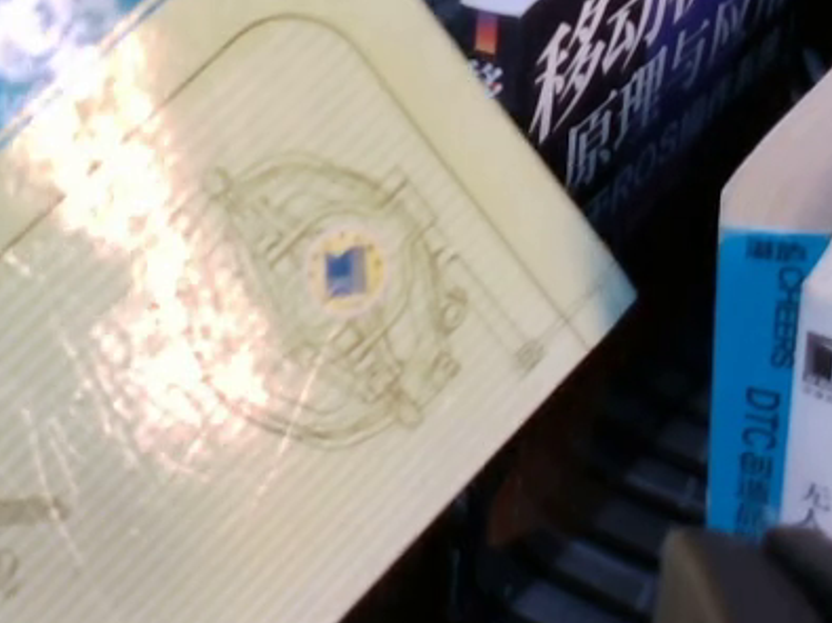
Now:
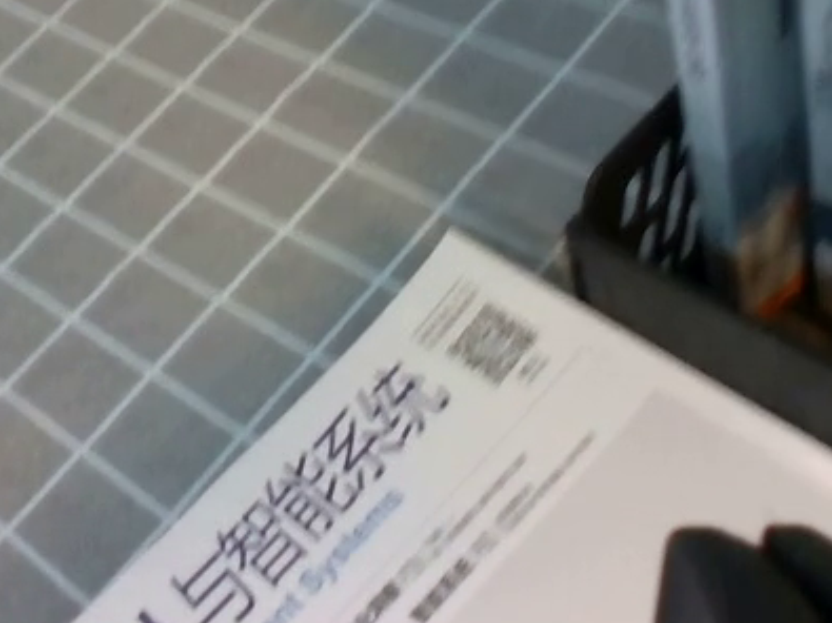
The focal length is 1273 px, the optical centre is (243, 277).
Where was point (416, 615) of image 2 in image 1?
out of view
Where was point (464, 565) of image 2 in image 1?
out of view
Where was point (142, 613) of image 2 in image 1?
out of view
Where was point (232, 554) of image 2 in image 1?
out of view
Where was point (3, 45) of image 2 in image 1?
out of view
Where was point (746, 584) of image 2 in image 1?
on the gripper
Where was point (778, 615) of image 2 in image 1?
on the gripper
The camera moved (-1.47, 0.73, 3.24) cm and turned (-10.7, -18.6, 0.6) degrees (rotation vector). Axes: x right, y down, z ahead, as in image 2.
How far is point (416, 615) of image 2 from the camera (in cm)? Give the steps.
Same point in image 1: out of view, so can't triangulate
Depth ≈ 34.5 cm
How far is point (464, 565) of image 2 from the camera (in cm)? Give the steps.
Same point in image 1: out of view, so can't triangulate
Depth ≈ 34.8 cm
